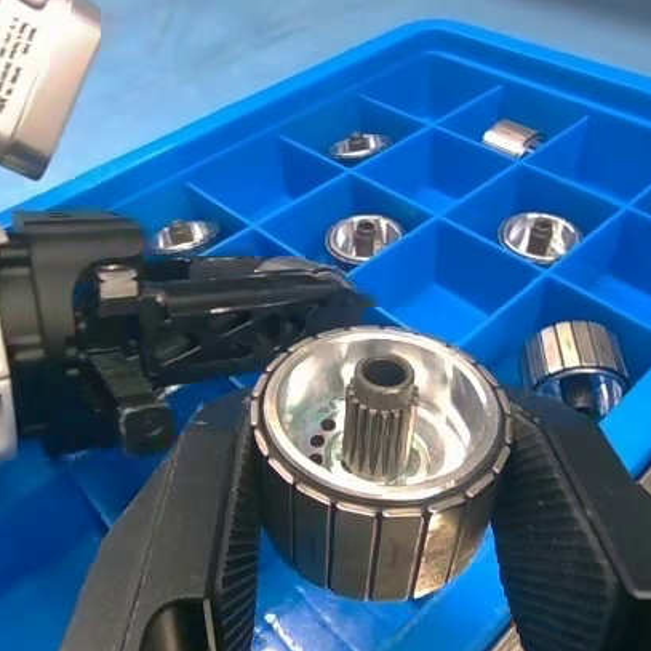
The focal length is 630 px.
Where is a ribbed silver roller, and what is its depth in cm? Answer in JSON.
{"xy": [381, 429], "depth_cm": 8.0}
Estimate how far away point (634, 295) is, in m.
0.26
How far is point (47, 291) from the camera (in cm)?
14.6
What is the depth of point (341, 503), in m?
0.07
